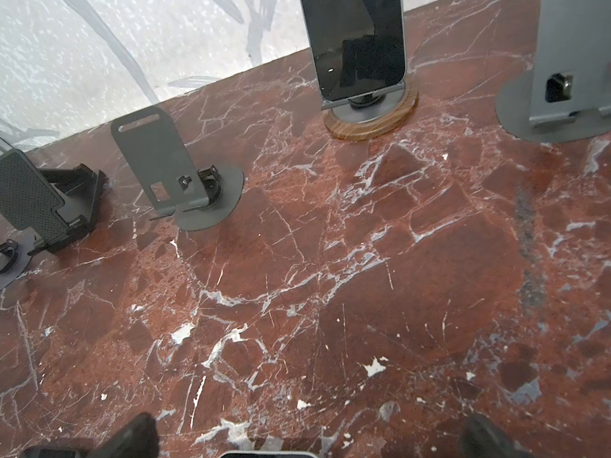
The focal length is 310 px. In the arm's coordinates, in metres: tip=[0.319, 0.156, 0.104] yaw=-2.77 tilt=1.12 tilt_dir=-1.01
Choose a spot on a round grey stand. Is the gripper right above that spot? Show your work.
Round grey stand: pixel (194, 220)
Spot straight below the gripper: (366, 451)
Error right in the picture ≈ -0.153 m
Error up in the picture ≈ 0.198 m
Picture right, in the arm's axes = (cos(yaw), sin(yaw)) = (cos(-2.77), sin(-2.77)) = (-0.932, -0.363)
Picture up, in the arm's axes = (-sin(yaw), cos(yaw)) = (0.363, -0.932)
Move = error right · picture right + error up · picture up = -0.153 · (-0.932, -0.363) + 0.198 · (0.363, -0.932) = (0.214, -0.129) m
Goal = tip + move = (0.319, 0.156) + (0.214, -0.129) = (0.533, 0.027) m
Distance to move = √(0.214² + (-0.129)²) = 0.250 m
Lined up (within 0.02 m)? 0.250 ≥ 0.02, so no
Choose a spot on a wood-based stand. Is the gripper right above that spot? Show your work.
Wood-based stand: pixel (351, 121)
Spot straight below the gripper: (366, 451)
Error right in the picture ≈ 0.021 m (as if seen from straight overhead; perspective puts the point's pixel left of the landing spot)
Error up in the picture ≈ 0.253 m
Picture right, in the arm's axes = (cos(yaw), sin(yaw)) = (cos(-2.77), sin(-2.77)) = (-0.932, -0.363)
Picture up, in the arm's axes = (-sin(yaw), cos(yaw)) = (0.363, -0.932)
Move = error right · picture right + error up · picture up = 0.021 · (-0.932, -0.363) + 0.253 · (0.363, -0.932) = (0.072, -0.243) m
Goal = tip + move = (0.319, 0.156) + (0.072, -0.243) = (0.391, -0.087) m
Distance to move = √(0.072² + (-0.243)²) = 0.253 m
Lined up (within 0.02 m)? 0.253 ≥ 0.02, so no
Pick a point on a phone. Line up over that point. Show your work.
Phone: pixel (354, 12)
Spot straight below the gripper: (366, 451)
Error right in the picture ≈ 0.044 m (as if seen from straight overhead; perspective puts the point's pixel left of the landing spot)
Error up in the picture ≈ 0.251 m
Picture right, in the arm's axes = (cos(yaw), sin(yaw)) = (cos(-2.77), sin(-2.77)) = (-0.932, -0.363)
Picture up, in the arm's axes = (-sin(yaw), cos(yaw)) = (0.363, -0.932)
Move = error right · picture right + error up · picture up = 0.044 · (-0.932, -0.363) + 0.251 · (0.363, -0.932) = (0.050, -0.250) m
Goal = tip + move = (0.319, 0.156) + (0.050, -0.250) = (0.369, -0.094) m
Distance to move = √(0.050² + (-0.250)²) = 0.255 m
Already lined up (within 0.02 m)? 0.255 ≥ 0.02, so no
